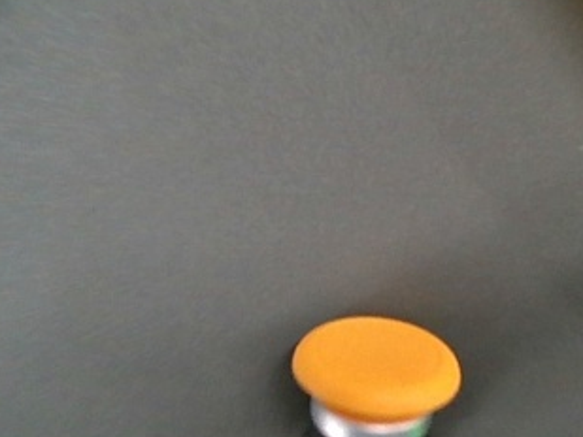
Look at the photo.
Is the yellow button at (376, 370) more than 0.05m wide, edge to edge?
Nope.
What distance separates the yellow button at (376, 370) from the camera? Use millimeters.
It's roughly 170mm from the lens.
